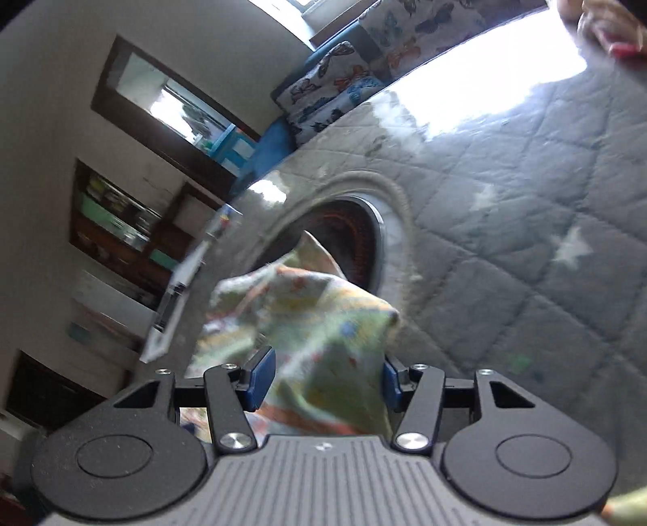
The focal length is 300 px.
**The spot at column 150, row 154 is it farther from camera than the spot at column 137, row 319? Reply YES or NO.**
NO

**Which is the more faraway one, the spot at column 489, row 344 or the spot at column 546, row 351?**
The spot at column 489, row 344

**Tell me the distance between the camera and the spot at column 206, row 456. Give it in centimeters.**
5.1 centimeters

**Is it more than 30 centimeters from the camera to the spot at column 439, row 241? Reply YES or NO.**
NO

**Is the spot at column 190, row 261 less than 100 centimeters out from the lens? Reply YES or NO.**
YES

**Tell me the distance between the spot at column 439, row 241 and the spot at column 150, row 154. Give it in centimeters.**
289.9 centimeters

